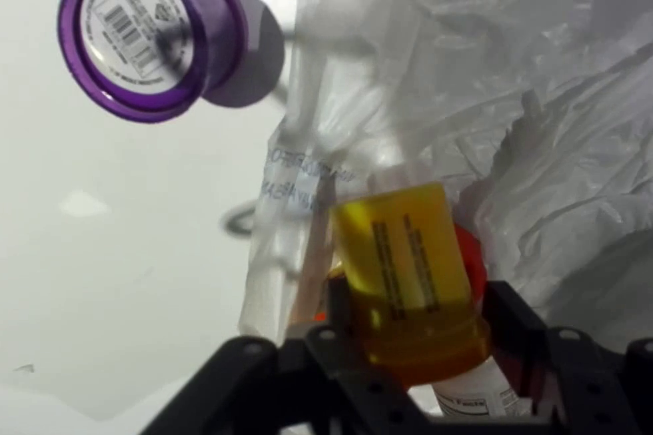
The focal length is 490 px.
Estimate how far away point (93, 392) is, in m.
0.313
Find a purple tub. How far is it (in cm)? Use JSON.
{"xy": [134, 46], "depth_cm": 14.9}
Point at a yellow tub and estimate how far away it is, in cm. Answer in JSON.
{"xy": [411, 266], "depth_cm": 15.0}
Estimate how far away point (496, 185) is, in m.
0.212
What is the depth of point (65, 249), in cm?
25.9
